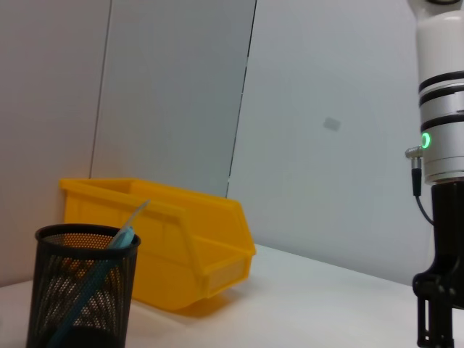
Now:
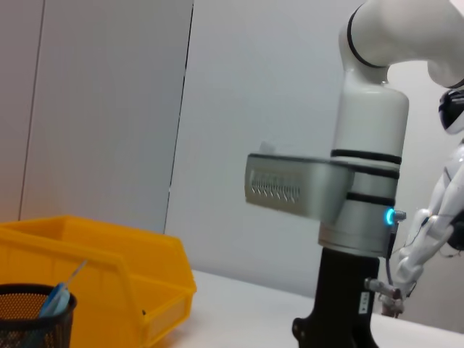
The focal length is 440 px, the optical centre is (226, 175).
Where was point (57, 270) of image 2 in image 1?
[123, 221]
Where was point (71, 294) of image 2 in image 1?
[135, 234]
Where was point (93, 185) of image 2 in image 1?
[157, 152]
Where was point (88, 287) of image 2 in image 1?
[152, 238]
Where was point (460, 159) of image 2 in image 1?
out of view
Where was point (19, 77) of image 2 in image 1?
[91, 40]
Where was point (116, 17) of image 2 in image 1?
out of view
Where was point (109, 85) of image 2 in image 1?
[175, 53]
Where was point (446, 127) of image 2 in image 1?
out of view
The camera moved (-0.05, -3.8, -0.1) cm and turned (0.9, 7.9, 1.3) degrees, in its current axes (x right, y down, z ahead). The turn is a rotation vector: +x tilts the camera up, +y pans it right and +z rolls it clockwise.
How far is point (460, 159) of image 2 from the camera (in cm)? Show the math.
Same point in image 1: out of view, so can't triangulate
Depth by eye ≈ 182.5 cm
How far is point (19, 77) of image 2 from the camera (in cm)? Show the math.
Same point in image 1: (91, 40)
Lens distortion: small
Without the rotation = (91, 40) rotated by (-0.9, -7.9, -1.3) degrees = (19, 44)
Disparity in y = 44 - 77 = -33 px
Pixels from centre = 44 - 175 = -131 px
Depth = (focal length × move down - pixels from centre × move ahead) / disparity = (440 × (-3.8) - (-131) × (-0.1)) / (-33) = (-1672 - 13.1) / (-33) = -1685.1 / (-33) = 51.1 cm
